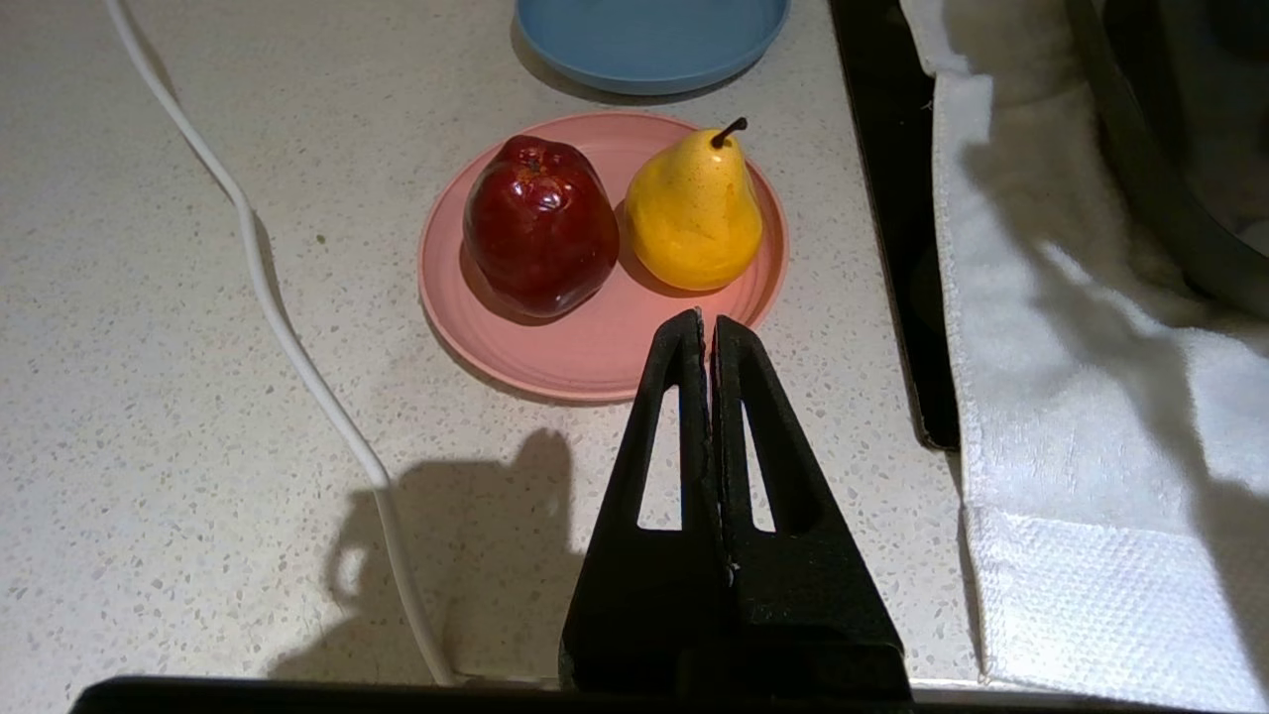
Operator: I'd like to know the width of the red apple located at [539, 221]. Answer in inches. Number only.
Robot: 2.7
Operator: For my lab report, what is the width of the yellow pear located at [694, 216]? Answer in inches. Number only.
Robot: 2.6
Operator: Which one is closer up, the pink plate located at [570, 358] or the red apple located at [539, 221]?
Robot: red apple
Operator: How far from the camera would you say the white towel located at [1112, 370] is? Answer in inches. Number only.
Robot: 12.0
